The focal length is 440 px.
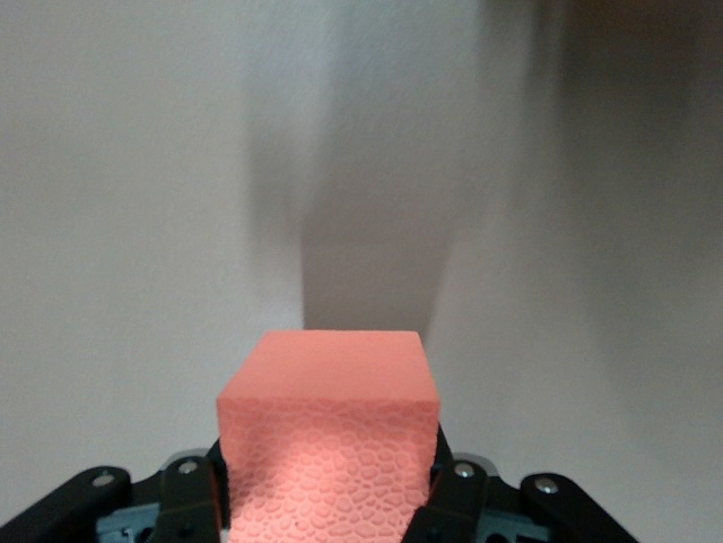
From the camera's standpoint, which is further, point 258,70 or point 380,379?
point 258,70

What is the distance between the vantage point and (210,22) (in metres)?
0.191

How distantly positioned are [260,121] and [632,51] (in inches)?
6.68

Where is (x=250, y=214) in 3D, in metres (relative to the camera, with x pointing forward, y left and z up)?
(0.211, 0.055, 0.030)

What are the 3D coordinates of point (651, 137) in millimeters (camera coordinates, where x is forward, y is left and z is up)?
(202, -133, 65)

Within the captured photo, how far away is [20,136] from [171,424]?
160 millimetres

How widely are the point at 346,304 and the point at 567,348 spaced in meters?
0.117

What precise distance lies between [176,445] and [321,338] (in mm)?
147

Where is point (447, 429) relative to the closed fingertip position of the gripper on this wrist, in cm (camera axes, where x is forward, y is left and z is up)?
(7.3, -5.5, -2.1)

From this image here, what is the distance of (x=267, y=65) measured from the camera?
0.641ft

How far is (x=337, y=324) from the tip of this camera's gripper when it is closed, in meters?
0.070

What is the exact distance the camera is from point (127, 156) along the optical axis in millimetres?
205

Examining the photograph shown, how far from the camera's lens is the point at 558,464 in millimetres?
242

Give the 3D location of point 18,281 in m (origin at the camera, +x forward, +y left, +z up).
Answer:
(0.218, 0.174, -0.002)

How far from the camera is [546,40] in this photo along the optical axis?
0.193m

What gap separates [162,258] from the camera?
0.708 ft

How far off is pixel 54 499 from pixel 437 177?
0.587 feet

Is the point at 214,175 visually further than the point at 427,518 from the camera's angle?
Yes

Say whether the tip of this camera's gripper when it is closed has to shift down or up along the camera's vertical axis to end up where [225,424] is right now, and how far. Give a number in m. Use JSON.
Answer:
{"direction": "up", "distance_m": 0.025}

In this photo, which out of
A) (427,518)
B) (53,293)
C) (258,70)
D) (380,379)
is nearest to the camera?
(427,518)

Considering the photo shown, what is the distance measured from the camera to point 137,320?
0.223 m

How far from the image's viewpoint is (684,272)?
21.7 centimetres

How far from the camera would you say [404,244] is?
0.702 feet

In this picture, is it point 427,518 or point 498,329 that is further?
point 498,329

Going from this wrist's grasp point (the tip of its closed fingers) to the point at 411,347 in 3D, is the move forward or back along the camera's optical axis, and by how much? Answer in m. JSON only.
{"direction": "back", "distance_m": 0.023}

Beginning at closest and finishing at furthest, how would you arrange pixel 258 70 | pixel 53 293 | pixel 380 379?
pixel 380 379 → pixel 258 70 → pixel 53 293
